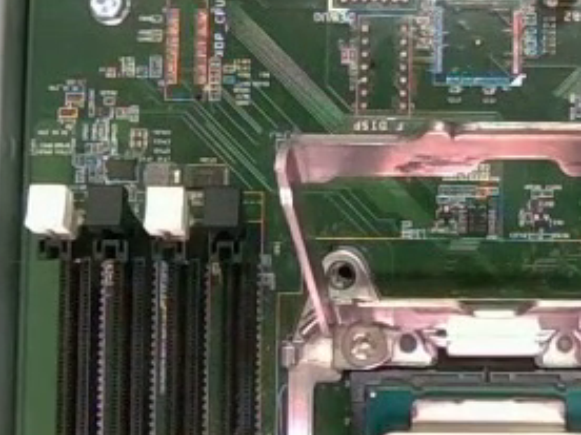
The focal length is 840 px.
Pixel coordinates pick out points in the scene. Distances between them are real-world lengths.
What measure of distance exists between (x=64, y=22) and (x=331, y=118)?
0.056m

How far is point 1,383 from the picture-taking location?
17.1cm

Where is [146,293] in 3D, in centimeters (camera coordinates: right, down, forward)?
(-2.7, 1.4, 16.7)

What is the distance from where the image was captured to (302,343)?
16.4 centimetres

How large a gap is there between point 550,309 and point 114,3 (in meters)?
0.103

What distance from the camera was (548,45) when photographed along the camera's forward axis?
0.514 ft

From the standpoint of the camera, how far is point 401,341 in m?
0.156

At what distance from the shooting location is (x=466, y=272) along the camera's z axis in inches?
6.31

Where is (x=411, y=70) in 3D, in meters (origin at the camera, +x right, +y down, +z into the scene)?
(0.024, -0.029, 0.161)

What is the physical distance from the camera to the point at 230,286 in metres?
0.165

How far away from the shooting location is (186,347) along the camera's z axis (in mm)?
167

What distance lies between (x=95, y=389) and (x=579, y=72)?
0.112m

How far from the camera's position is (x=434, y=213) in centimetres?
16.1

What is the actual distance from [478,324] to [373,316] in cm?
2.0

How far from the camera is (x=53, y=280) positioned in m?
0.171

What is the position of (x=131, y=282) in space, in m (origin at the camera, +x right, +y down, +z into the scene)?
(-0.029, 0.012, 0.167)
